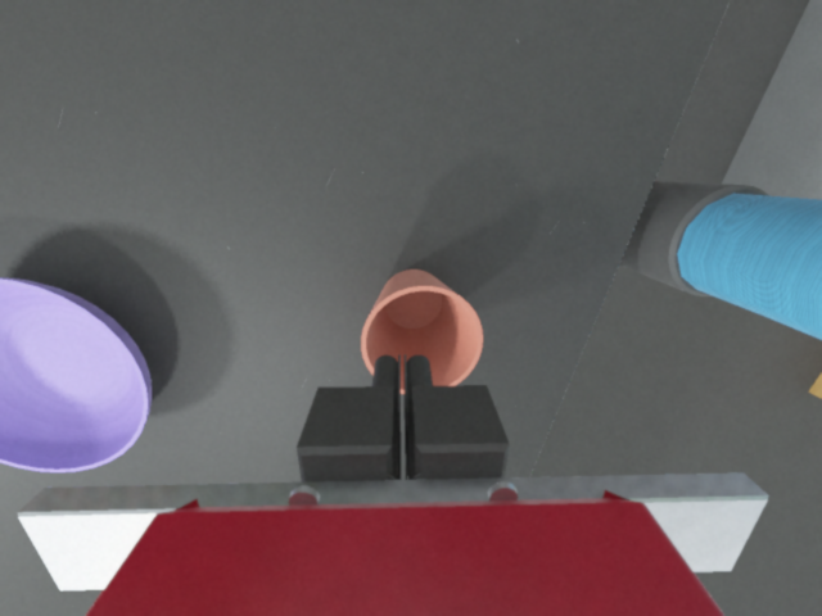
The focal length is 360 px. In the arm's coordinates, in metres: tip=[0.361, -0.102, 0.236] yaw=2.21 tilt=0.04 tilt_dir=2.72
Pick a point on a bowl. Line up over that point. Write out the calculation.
Bowl: pixel (66, 381)
Going straight down, the gripper lands at: (391, 252)
Error right in the image ≈ -0.280 m
Error up in the image ≈ -0.106 m
Image right, in the arm's axes = (cos(yaw), sin(yaw)) = (cos(2.21), sin(2.21)) = (-0.597, 0.803)
Image up, in the arm's axes = (-sin(yaw), cos(yaw)) = (-0.803, -0.597)
Move = error right × image right + error up × image up = -0.280 × (-0.597, 0.803) + (-0.106) × (-0.803, -0.597) = (0.252, -0.162) m
Goal = tip + move = (0.361, -0.102) + (0.252, -0.162) = (0.613, -0.264) m
Length of the move = √(0.252² + (-0.162)²) = 0.300 m
Lined up before the move (within 0.02 m)? 0.300 ≥ 0.02, so no
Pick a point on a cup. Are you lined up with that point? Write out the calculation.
Cup: pixel (423, 327)
Going straight down, the gripper lands at: (391, 252)
Error right in the image ≈ 0.025 m
Error up in the image ≈ -0.065 m
Image right, in the arm's axes = (cos(yaw), sin(yaw)) = (cos(2.21), sin(2.21)) = (-0.597, 0.803)
Image up, in the arm's axes = (-sin(yaw), cos(yaw)) = (-0.803, -0.597)
Move = error right × image right + error up × image up = 0.025 × (-0.597, 0.803) + (-0.065) × (-0.803, -0.597) = (0.037, 0.059) m
Goal = tip + move = (0.361, -0.102) + (0.037, 0.059) = (0.398, -0.043) m
Length of the move = √(0.037² + 0.059²) = 0.070 m
Lined up (within 0.02 m)? 0.070 ≥ 0.02, so no
